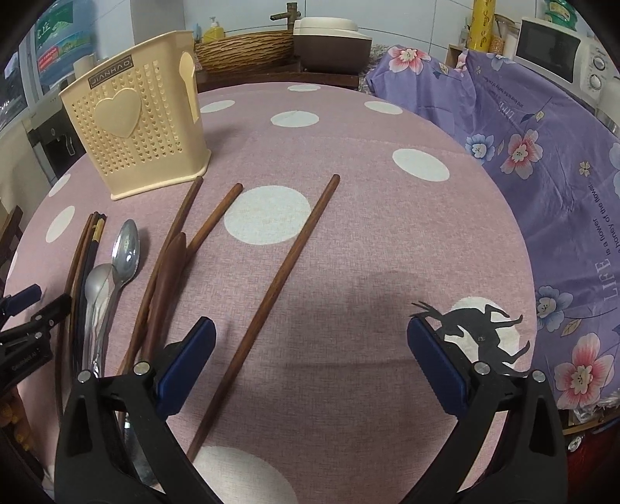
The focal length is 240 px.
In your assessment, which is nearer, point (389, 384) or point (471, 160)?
point (389, 384)

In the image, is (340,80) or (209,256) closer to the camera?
(209,256)

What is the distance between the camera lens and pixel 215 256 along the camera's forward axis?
16.4cm

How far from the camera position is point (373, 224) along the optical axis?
18.5cm

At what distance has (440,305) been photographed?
14.1cm

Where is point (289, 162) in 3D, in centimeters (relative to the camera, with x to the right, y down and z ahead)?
(-2.2, -9.2, 23.7)

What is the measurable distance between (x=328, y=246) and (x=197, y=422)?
145mm

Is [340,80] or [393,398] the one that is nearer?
[393,398]

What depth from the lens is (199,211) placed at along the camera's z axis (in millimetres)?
193

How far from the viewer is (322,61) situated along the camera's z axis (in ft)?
1.726

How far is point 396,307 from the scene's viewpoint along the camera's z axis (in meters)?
0.141

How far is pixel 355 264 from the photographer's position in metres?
0.162

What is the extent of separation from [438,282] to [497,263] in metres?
0.073

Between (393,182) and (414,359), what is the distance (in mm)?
166

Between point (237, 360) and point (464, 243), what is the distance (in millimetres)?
195

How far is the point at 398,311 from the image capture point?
140 mm

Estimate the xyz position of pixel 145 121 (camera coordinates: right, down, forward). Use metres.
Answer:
(-0.151, -0.118, 0.156)
